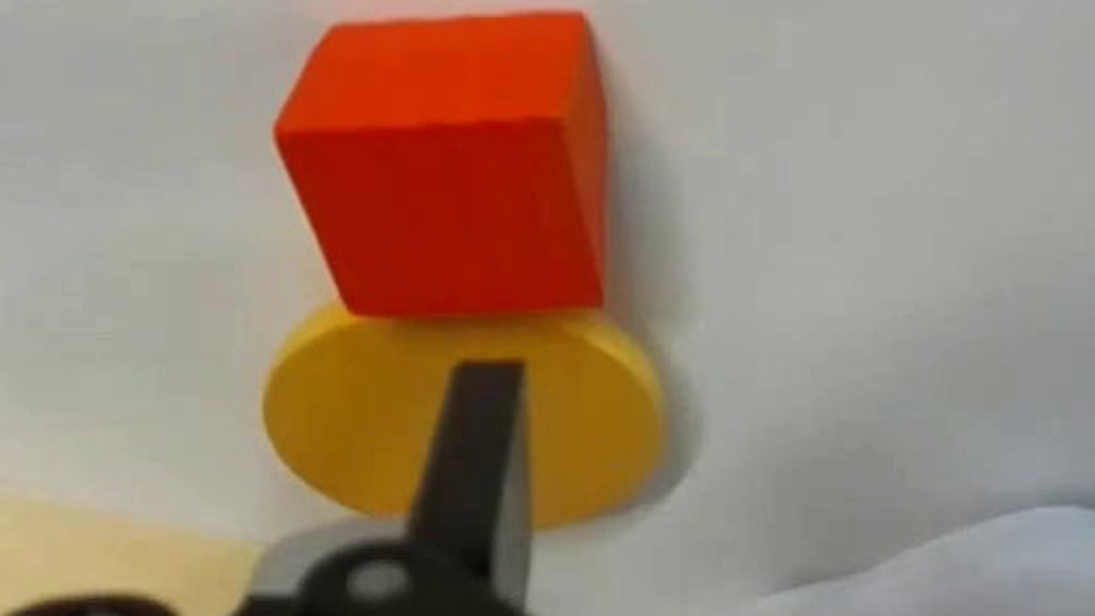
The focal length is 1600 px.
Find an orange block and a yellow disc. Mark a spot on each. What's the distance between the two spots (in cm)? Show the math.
Orange block: at (445, 107), depth ≈ 21.5 cm
Yellow disc: at (358, 379), depth ≈ 26.8 cm
Offset in the image plane ≈ 4.7 cm
Depth offset = 26.8 - 21.5 = 5.3 cm
Straight-line distance = √(offset in the image plane² + depth offset²) = √(4.7² + 5.3²) = 7.1 cm
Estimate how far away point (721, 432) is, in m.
0.311
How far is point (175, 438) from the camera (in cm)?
31.9
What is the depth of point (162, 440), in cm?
31.9
